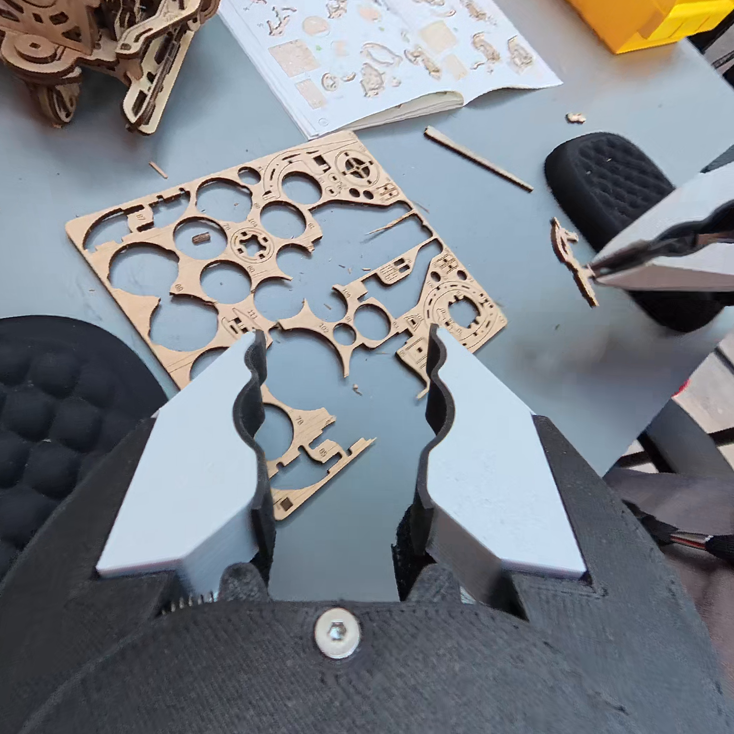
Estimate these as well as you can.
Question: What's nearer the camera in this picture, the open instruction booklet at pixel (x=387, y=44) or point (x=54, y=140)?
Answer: Point (x=54, y=140).

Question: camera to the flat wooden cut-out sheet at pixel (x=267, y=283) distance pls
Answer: About 7.9 in.

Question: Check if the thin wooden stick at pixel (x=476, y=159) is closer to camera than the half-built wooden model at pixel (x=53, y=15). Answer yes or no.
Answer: No.

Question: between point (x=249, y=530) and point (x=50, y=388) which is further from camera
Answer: Point (x=50, y=388).

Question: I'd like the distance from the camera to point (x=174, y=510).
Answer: About 2.7 in.

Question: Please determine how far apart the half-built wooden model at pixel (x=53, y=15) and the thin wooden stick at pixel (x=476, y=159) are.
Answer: About 10.1 in.

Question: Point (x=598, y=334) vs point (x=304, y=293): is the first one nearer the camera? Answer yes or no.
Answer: No.

